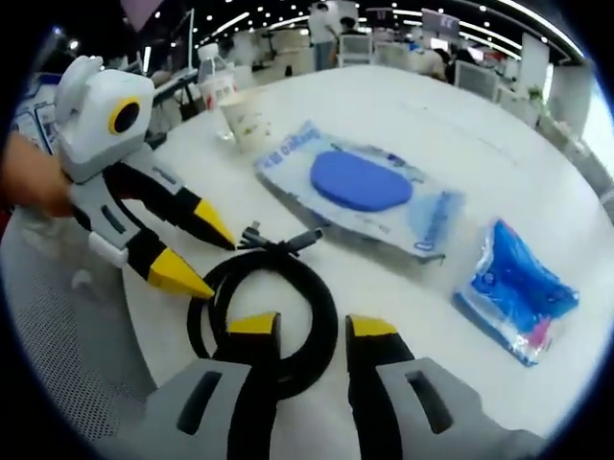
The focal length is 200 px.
Operator: How much extra depth does the spot at pixel x=464, y=208 have over the spot at pixel x=455, y=354 (cm)? Roughly is fine. Don't use digits.
Robot: Seven centimetres.
Operator: Is the spot at pixel x=482, y=264 or the spot at pixel x=322, y=110 the nearer one?
Robot: The spot at pixel x=482, y=264.
Operator: For the log: distance between the spot at pixel x=466, y=300 and the spot at pixel x=455, y=354 (cm)? Roughly is fine. Don't use digits.
Robot: Four centimetres.
Operator: Can you tell how far the spot at pixel x=315, y=178 is from the camera (cm)? Roughly is fine. Don't use digits.
Robot: Nineteen centimetres.
Operator: Which one is more in the foreground, the spot at pixel x=466, y=300 or the spot at pixel x=196, y=77?
Robot: The spot at pixel x=466, y=300.
